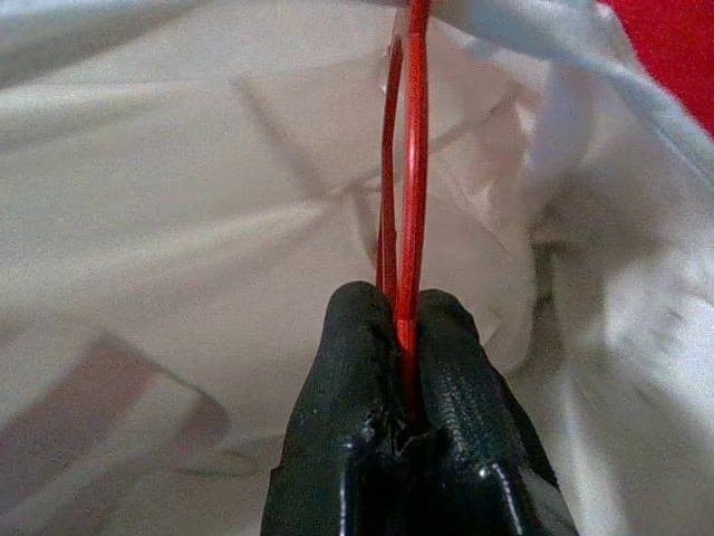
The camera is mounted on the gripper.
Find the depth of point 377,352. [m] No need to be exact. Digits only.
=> 0.07
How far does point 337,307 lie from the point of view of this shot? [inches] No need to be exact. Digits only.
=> 3
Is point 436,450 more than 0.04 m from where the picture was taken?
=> yes
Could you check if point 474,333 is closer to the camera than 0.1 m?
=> yes
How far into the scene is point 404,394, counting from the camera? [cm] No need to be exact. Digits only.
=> 7
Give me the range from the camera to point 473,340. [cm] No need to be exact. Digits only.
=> 7
